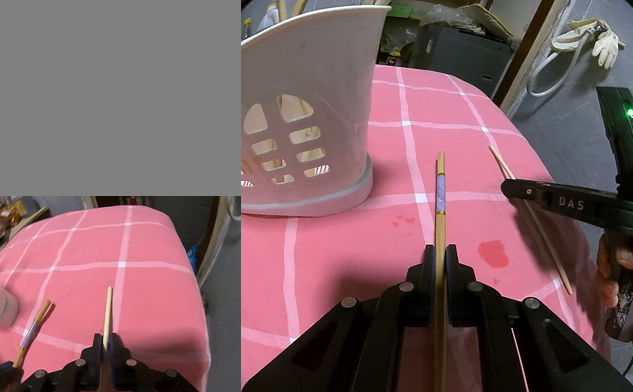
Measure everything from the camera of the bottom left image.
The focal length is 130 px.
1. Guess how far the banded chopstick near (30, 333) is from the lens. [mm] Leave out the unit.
120
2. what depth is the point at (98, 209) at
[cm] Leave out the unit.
27.4
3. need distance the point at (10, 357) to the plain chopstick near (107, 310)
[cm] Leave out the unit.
14.7
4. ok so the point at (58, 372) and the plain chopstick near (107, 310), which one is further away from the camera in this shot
plain chopstick near (107, 310)
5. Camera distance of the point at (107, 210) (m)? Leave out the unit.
0.261
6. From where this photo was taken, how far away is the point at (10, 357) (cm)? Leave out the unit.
10.9
